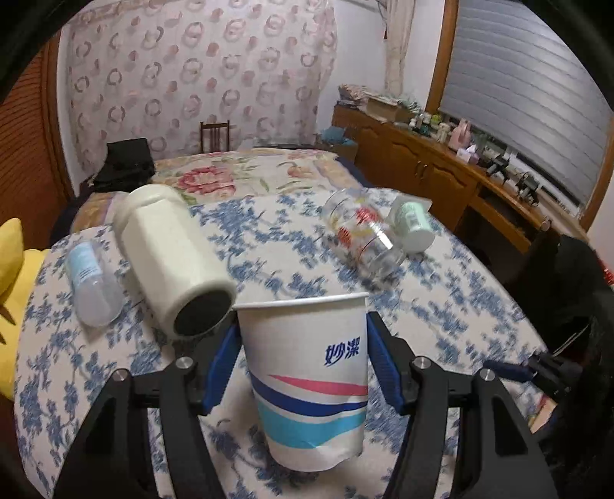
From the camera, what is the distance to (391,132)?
141.6 centimetres

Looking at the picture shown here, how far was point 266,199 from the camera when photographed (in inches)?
13.97

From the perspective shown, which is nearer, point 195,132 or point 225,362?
point 225,362

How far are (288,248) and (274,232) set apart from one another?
0.035m

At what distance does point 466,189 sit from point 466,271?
104.0cm

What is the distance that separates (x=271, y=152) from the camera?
1255mm

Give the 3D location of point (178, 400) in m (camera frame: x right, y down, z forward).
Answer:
(-0.036, 0.041, 0.050)

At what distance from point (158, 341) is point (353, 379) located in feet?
0.564

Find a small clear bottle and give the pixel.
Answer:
[90, 280]

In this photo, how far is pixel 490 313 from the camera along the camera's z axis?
240 millimetres

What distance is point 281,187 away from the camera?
3.128ft

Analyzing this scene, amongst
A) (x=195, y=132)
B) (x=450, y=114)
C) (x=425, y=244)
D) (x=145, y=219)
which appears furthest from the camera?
(x=195, y=132)

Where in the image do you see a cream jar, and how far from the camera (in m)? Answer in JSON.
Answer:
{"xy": [169, 253], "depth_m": 0.151}

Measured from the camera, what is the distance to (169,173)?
3.197ft

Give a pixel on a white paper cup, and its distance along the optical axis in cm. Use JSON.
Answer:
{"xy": [307, 380], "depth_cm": 8.0}

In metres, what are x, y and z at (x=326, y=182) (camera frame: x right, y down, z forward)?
(0.096, -0.332, 1.036)

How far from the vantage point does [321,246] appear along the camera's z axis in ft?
0.957

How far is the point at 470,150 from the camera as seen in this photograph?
3.371 ft

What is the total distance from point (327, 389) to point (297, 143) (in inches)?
86.01

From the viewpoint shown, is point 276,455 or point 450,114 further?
point 450,114
